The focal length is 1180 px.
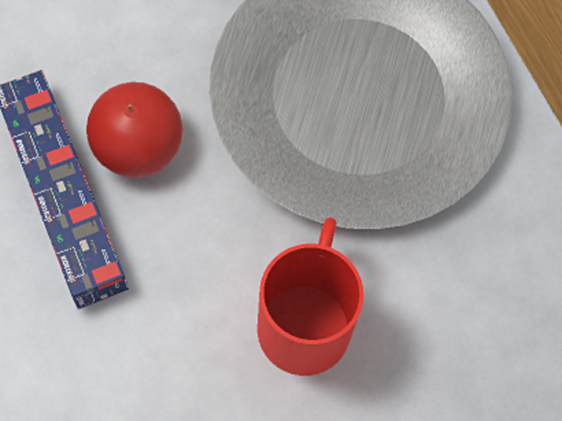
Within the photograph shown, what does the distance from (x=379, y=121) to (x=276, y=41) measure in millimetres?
115

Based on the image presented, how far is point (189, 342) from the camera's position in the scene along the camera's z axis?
0.945 m

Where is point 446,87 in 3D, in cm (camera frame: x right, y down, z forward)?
(14.3, -10.7, 102.6)

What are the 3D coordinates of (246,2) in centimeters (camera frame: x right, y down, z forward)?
(-3.1, -18.2, 102.9)

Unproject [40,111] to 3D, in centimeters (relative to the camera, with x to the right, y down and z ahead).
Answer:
(-19.8, -8.1, 96.9)

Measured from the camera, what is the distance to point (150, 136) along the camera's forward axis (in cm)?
93.3

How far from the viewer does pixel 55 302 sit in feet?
3.125

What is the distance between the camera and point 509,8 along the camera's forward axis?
2.099 metres

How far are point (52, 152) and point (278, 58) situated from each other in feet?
0.708

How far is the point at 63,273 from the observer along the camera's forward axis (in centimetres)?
92.2

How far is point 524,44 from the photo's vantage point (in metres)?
2.075

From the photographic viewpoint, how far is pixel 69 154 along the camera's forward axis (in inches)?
37.66

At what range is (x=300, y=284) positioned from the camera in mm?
954

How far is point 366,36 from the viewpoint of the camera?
3.415 feet
